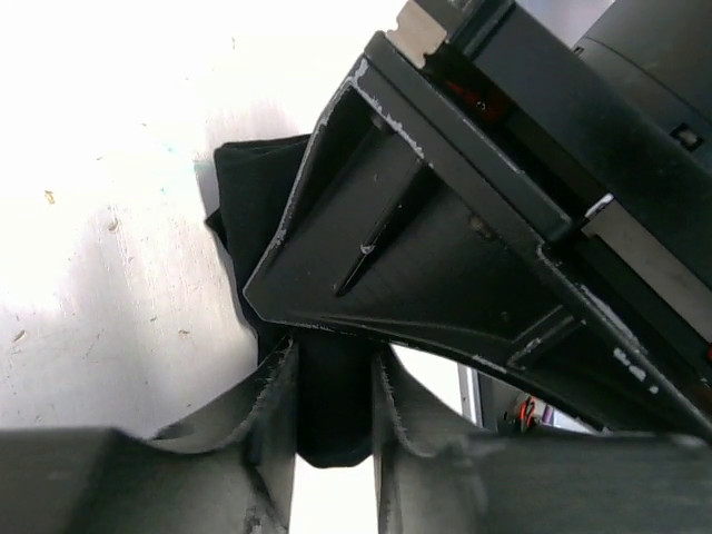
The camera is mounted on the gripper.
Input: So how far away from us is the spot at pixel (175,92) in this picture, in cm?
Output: It's roughly 12.5 centimeters from the lens.
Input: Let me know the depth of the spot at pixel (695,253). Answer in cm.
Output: Its depth is about 6.2 centimeters.
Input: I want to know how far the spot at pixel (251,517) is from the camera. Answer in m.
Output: The depth is 0.069 meters.
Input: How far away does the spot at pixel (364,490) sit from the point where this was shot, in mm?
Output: It's about 199 millimeters away.
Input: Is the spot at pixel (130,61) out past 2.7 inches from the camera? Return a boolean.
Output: True
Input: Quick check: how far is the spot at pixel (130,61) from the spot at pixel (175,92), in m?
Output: Close to 0.013 meters.
